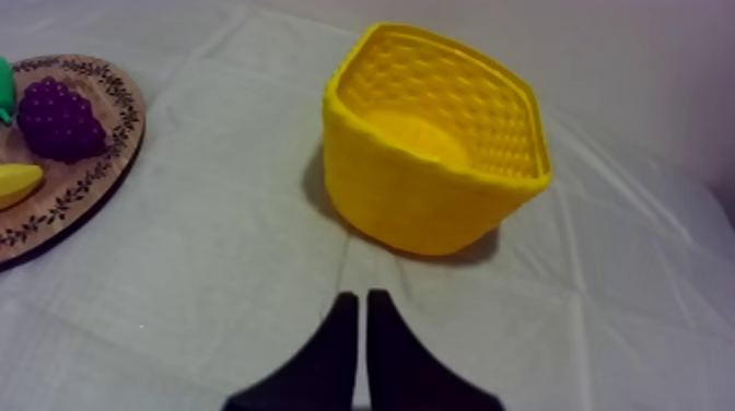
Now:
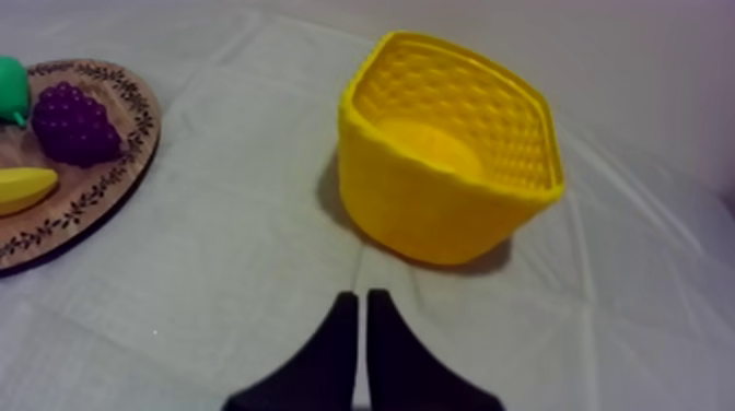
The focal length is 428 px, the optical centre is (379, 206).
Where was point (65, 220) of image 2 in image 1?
[50, 216]
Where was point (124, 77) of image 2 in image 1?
[109, 72]
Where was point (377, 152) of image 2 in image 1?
[362, 142]
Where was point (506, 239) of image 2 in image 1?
[493, 229]
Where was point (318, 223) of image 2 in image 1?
[304, 215]
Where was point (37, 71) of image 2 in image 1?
[22, 67]
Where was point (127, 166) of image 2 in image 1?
[112, 161]
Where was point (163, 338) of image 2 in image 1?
[150, 333]
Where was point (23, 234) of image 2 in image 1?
[9, 231]
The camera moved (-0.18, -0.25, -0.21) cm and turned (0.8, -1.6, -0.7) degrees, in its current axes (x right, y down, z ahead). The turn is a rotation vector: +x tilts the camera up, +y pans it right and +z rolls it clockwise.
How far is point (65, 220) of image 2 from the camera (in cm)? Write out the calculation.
Same point in image 1: (50, 216)
Lens distortion: too large to triangulate
Estimated depth ≈ 26.1 cm
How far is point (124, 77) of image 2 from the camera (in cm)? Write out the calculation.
Same point in image 1: (109, 72)
Lens distortion: too large to triangulate
Estimated depth ≈ 39.0 cm
